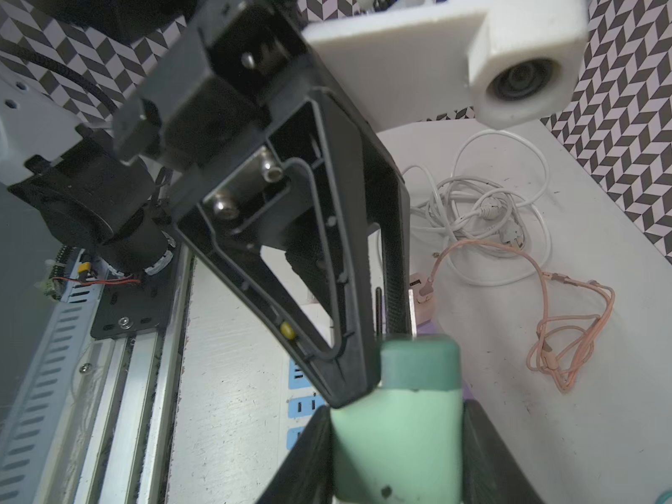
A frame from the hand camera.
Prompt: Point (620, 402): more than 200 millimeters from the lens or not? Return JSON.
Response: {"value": true}

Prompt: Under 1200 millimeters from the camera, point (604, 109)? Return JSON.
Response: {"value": true}

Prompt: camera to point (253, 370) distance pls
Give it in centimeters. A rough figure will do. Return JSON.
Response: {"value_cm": 32}

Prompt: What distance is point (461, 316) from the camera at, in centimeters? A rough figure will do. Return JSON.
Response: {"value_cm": 34}

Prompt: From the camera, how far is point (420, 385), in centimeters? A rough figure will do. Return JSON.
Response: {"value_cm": 7}

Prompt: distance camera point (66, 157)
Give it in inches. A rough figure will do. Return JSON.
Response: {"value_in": 11}

